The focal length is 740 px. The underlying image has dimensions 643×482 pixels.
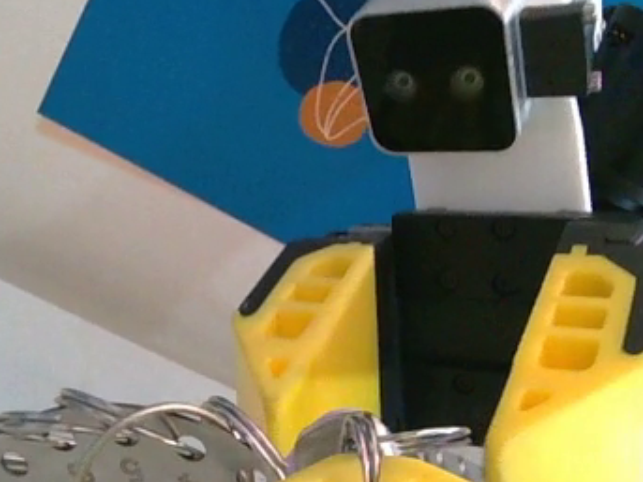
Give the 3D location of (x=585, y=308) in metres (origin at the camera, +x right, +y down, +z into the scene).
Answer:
(0.056, 0.014, 0.155)

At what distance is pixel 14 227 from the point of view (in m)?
0.705

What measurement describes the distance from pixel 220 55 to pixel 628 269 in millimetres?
529

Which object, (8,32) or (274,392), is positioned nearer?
(274,392)

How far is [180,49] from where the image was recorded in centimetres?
64.0

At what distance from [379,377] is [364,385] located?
1.3 cm

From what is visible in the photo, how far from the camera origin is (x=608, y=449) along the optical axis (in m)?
0.133

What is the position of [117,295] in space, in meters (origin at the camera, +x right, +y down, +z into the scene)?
(-0.198, 0.052, 0.731)

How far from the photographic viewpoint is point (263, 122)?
664 mm

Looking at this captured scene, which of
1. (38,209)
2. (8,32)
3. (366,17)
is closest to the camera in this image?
(366,17)

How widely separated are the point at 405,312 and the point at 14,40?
1.797 ft

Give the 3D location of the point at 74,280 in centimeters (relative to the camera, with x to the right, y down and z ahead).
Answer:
(-23.8, 3.7, 72.5)

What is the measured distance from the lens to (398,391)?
211 mm

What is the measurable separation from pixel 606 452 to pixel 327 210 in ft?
1.861

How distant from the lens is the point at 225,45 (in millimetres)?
638

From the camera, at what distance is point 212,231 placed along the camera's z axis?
705mm

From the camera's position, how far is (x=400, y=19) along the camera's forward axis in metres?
0.180

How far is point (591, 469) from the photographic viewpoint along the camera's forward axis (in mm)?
133

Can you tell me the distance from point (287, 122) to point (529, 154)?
0.477 meters

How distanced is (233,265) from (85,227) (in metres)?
0.142

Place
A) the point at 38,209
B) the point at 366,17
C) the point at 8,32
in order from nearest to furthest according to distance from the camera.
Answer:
the point at 366,17 → the point at 8,32 → the point at 38,209

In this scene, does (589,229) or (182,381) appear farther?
(182,381)

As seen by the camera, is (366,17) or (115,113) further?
(115,113)
